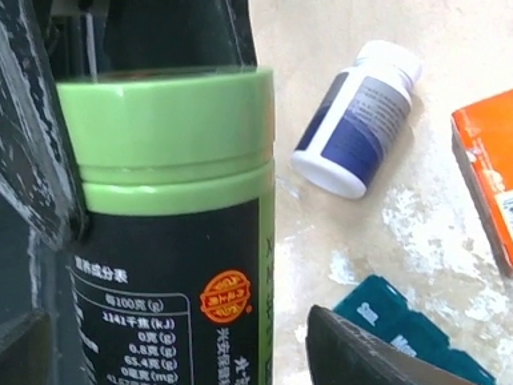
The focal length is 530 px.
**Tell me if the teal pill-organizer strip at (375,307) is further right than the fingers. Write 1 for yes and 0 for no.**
1

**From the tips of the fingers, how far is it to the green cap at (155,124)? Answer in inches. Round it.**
I'd put it at 3 in.

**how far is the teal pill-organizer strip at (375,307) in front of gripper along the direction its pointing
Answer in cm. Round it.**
8 cm forward.

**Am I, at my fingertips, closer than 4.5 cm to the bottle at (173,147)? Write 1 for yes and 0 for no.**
0

